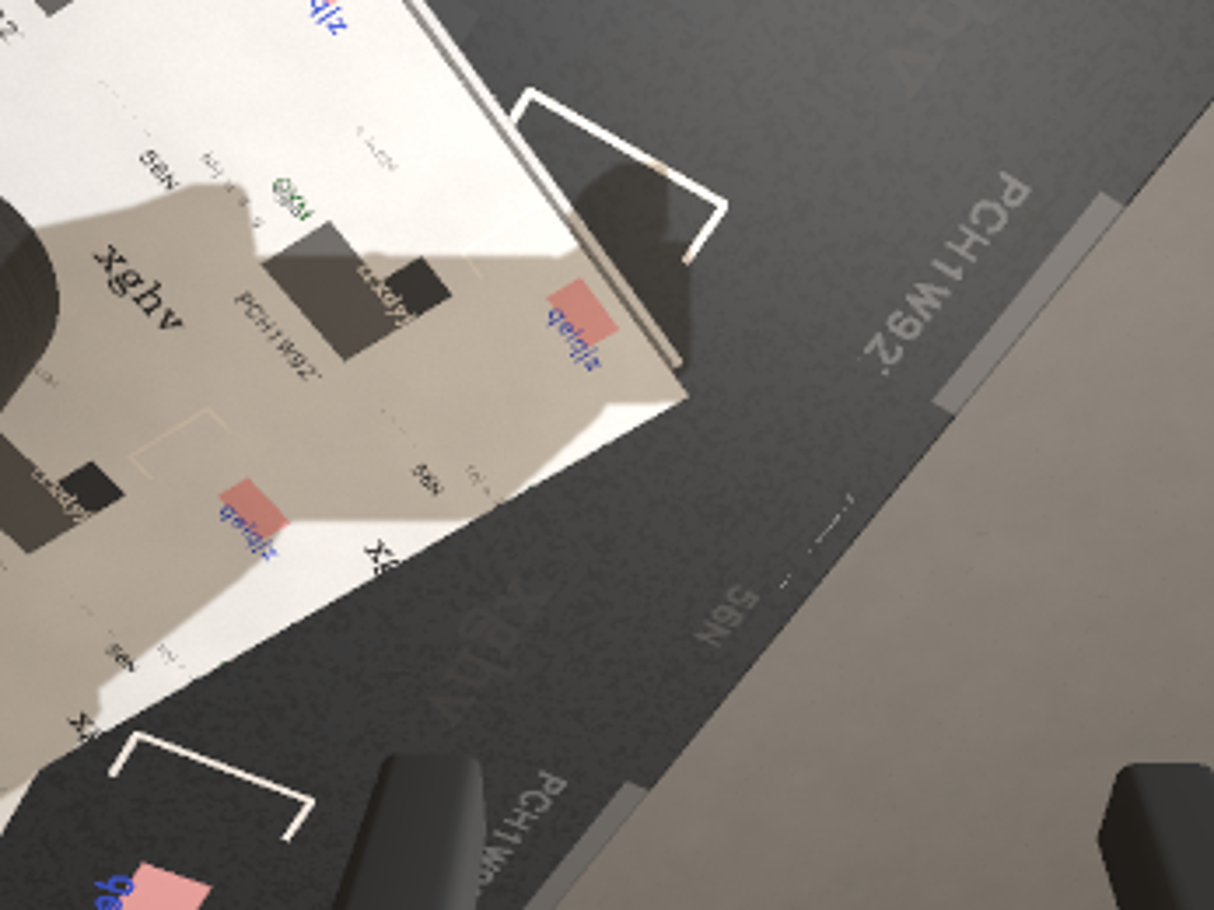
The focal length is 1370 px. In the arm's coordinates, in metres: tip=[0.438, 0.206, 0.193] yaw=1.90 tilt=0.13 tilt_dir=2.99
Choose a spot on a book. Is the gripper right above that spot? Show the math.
Book: at (204, 257)
Spot straight below the gripper: (666, 123)
Gap right in the image ~ -0.094 m
Gap up in the image ~ -0.023 m
Image right, in the arm's axes = (cos(yaw), sin(yaw)) = (cos(1.90), sin(1.90)) = (-0.323, 0.946)
Image up, in the arm's axes = (-sin(yaw), cos(yaw)) = (-0.946, -0.323)
Move = gap right * image right + gap up * image up = -0.094 * (-0.323, 0.946) + (-0.023) * (-0.946, -0.323) = (0.052, -0.081) m
Target = tip + move = (0.438, 0.206) + (0.052, -0.081) = (0.490, 0.125) m
Distance to move = sqrt(0.052**2 + (-0.081)**2) = 0.096 m
Lined up (within 0.02 m)? 0.096 >= 0.02, so no
